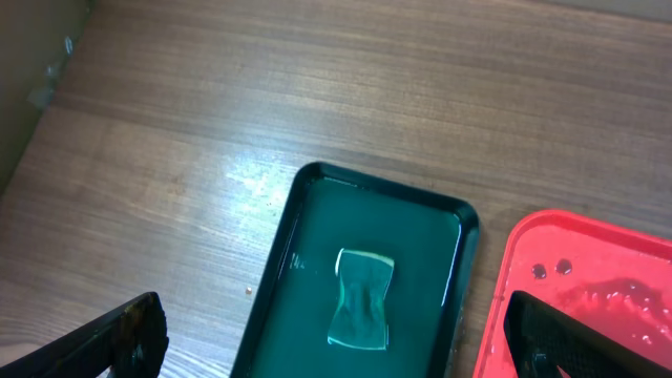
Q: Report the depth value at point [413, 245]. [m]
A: 0.360 meters
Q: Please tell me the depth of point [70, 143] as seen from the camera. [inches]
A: 17.2 inches
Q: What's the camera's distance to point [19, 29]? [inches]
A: 16.2 inches
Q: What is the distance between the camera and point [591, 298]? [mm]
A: 332 millimeters
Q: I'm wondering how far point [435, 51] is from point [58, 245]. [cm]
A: 51.2 centimeters
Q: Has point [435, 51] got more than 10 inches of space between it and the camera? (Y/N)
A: Y
